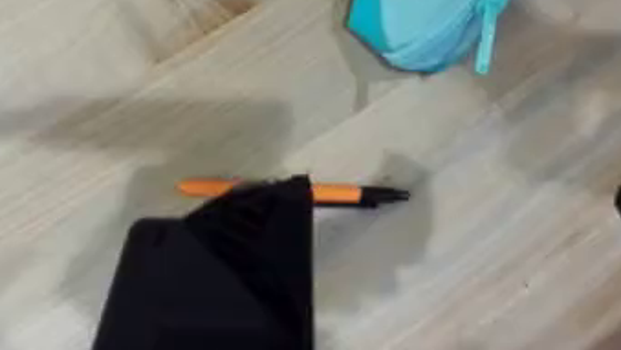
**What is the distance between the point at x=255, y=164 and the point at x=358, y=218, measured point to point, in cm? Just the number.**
7.6

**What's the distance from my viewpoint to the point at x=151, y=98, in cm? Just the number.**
40.2

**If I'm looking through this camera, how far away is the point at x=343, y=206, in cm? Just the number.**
42.8

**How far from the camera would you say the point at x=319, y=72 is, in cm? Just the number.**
42.6

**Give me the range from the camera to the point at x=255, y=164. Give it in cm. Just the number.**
41.8

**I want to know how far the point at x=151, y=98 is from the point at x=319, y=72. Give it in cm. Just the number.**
10.7

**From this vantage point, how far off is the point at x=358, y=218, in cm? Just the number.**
43.5

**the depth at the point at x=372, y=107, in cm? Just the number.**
43.5

